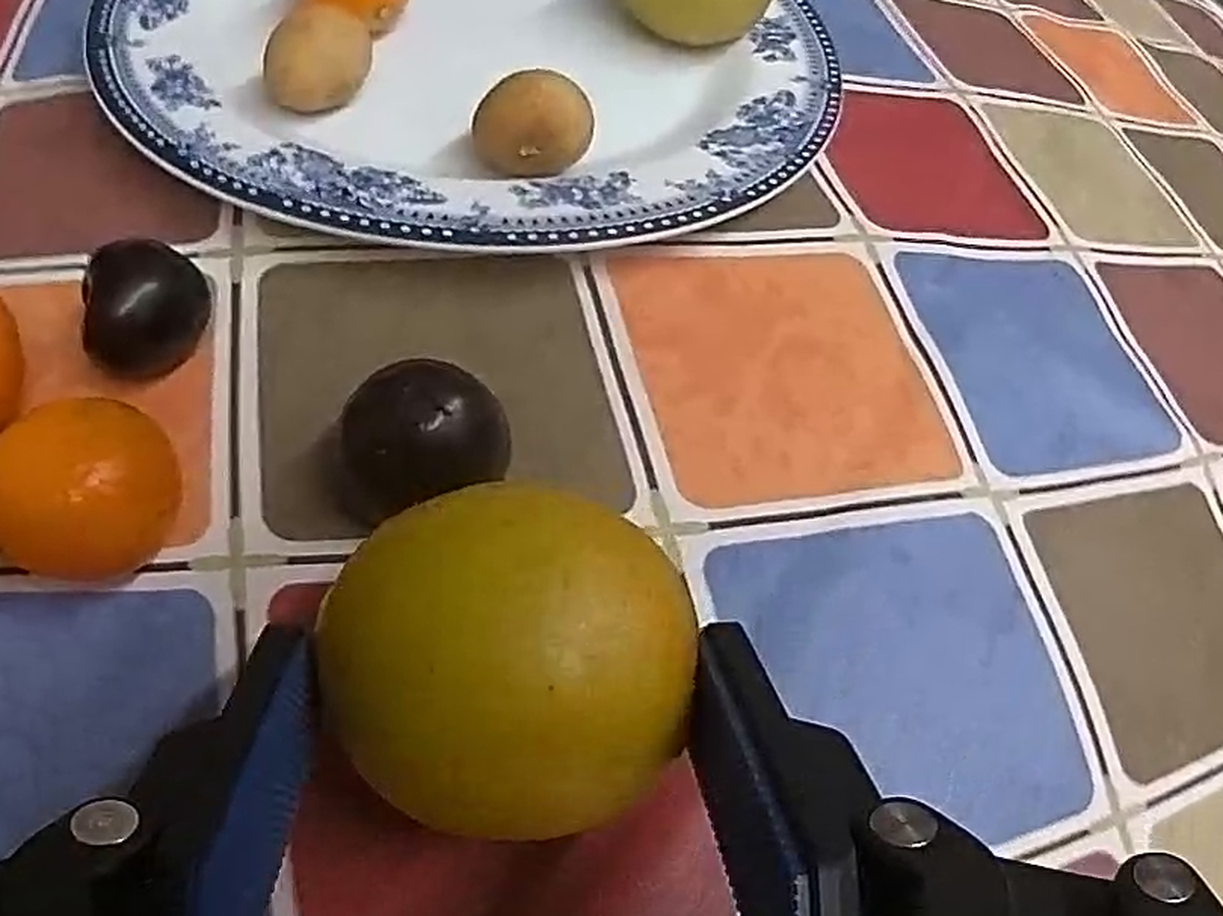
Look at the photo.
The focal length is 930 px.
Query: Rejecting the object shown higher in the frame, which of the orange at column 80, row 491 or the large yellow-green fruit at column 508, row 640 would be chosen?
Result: the large yellow-green fruit
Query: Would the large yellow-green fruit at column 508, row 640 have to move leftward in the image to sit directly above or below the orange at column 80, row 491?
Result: yes
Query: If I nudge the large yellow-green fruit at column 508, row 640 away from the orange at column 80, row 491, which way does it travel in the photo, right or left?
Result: right
